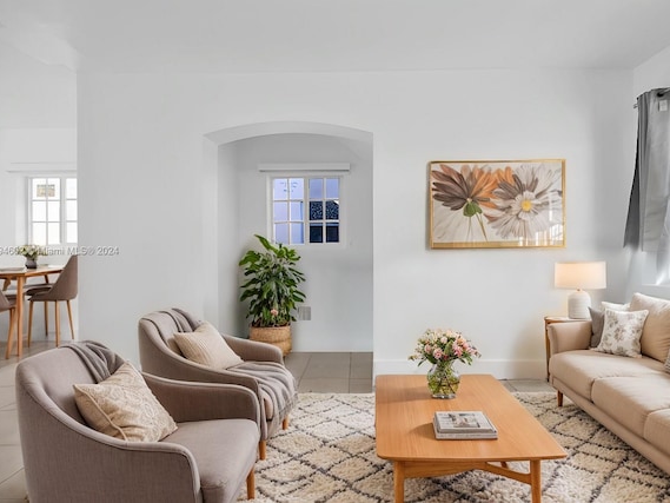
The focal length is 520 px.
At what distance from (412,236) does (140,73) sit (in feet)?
9.19

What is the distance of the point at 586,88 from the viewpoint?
4.45 m

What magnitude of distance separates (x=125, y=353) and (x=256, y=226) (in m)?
2.04

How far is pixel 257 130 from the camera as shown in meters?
4.79

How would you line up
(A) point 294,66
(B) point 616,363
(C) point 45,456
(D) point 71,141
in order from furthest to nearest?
(D) point 71,141
(A) point 294,66
(B) point 616,363
(C) point 45,456

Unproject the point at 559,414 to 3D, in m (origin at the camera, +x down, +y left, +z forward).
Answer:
(1.11, -1.54, 3.50)

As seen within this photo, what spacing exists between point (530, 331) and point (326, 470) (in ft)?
8.34

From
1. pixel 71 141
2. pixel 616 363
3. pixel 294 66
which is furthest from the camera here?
pixel 71 141

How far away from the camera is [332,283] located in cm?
594

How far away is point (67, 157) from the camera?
669cm

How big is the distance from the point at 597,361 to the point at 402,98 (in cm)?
263

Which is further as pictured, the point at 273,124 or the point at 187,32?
the point at 273,124

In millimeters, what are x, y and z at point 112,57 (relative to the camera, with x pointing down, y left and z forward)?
(-1570, 1796, 4237)

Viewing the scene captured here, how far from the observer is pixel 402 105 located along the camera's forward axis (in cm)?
452

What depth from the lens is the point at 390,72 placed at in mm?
4519

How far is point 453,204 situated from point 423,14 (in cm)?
163

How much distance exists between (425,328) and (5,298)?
14.8ft

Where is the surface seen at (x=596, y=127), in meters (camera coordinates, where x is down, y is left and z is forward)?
(-1.08, -2.28, 4.46)

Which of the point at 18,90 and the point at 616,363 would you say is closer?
the point at 616,363

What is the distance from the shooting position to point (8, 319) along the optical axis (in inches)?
256

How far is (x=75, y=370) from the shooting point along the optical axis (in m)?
2.19

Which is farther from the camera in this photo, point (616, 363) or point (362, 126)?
point (362, 126)

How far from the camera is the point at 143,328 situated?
2.98 meters
